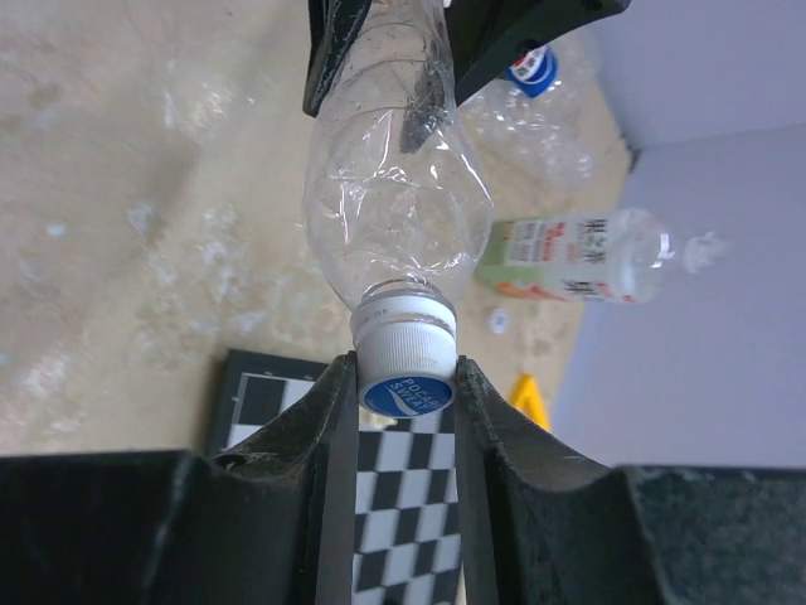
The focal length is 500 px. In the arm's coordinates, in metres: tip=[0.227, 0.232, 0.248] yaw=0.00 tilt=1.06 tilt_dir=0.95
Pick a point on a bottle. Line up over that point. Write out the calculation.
Bottle: at (398, 207)
Going straight down, the gripper lands at: (142, 314)
Offset right in the image ≈ 0.003 m
Offset up in the image ≈ 0.049 m
Image right, in the arm's axes = (cos(yaw), sin(yaw)) = (cos(0.00), sin(0.00)) = (1.000, 0.000)
Image up, in the arm's axes = (-sin(yaw), cos(yaw)) = (0.000, 1.000)
Move = offset right × image right + offset up × image up = 0.003 × (1.000, 0.000) + 0.049 × (0.000, 1.000) = (0.003, 0.049) m
Target = tip + move = (0.227, 0.232) + (0.003, 0.049) = (0.230, 0.281) m
Length of the move = √(0.003² + 0.049²) = 0.049 m
Lined up already (within 0.02 m)? 0.049 ≥ 0.02, so no
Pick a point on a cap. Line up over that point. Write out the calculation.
Cap: at (404, 333)
Going straight down, the gripper lands at: (142, 314)
Offset right in the image ≈ -0.011 m (measured in the arm's xy plane; from this camera angle, the point appears right of the landing spot)
Offset up in the image ≈ 0.013 m (measured in the arm's xy plane; from this camera angle, the point appears below the landing spot)
Image right, in the arm's axes = (cos(yaw), sin(yaw)) = (cos(0.00), sin(0.00)) = (1.000, 0.000)
Image up, in the arm's axes = (-sin(yaw), cos(yaw)) = (0.000, 1.000)
Move = offset right × image right + offset up × image up = -0.011 × (1.000, 0.000) + 0.013 × (0.000, 1.000) = (-0.011, 0.013) m
Target = tip + move = (0.227, 0.232) + (-0.011, 0.013) = (0.216, 0.245) m
Length of the move = √((-0.011)² + 0.013²) = 0.017 m
Lined up already (within 0.02 m)? 0.017 < 0.02, so yes
